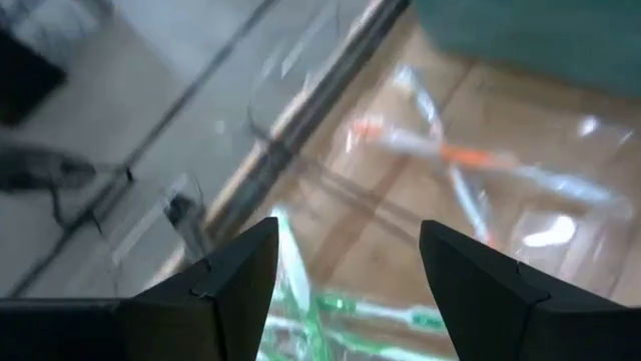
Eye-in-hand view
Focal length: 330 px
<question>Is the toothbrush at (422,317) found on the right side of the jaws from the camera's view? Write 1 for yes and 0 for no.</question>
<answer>1</answer>
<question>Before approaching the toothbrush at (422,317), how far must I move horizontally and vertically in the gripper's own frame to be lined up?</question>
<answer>right 5.9 centimetres, down 10.8 centimetres</answer>
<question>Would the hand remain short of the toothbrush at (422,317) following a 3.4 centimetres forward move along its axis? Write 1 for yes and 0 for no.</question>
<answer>1</answer>
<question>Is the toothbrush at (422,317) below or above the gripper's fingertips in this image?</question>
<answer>below</answer>
